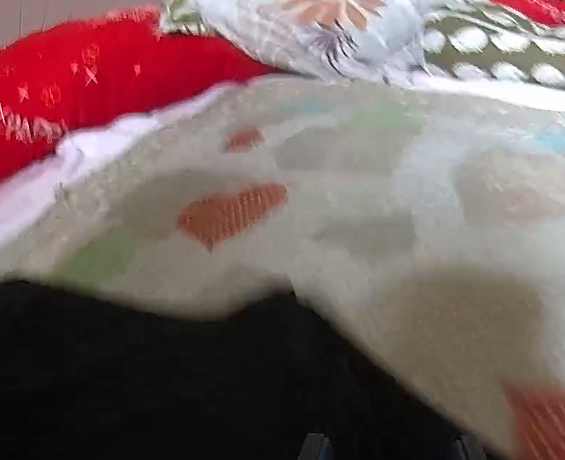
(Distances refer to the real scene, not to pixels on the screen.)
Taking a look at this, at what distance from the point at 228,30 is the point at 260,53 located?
6.8 centimetres

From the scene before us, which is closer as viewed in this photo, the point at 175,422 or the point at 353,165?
the point at 175,422

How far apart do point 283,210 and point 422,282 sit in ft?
0.441

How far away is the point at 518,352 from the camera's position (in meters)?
0.166

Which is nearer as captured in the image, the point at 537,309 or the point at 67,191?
the point at 537,309

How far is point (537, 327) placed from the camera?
173 mm

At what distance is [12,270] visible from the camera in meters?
0.384

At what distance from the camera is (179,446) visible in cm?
15.8

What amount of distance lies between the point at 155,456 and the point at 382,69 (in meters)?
0.587

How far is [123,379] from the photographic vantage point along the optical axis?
0.194m

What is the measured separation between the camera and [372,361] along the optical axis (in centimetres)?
18.0

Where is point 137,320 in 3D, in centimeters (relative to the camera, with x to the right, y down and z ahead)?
(-8.0, 4.4, 22.9)

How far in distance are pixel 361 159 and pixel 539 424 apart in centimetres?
26.6

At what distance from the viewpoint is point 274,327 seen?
0.196 metres

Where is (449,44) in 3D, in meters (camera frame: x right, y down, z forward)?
(0.197, -0.250, 0.516)

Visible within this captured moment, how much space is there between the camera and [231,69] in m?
0.732

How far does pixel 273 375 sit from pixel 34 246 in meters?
0.351

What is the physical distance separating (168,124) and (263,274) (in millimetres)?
406

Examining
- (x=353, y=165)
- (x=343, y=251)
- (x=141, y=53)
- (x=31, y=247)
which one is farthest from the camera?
(x=141, y=53)

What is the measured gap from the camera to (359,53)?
1.982ft

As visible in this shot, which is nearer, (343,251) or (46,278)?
(343,251)

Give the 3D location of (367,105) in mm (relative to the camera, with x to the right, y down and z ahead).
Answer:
(86, -140, 475)

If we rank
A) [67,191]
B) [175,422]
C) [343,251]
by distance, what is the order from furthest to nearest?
[67,191] > [343,251] > [175,422]
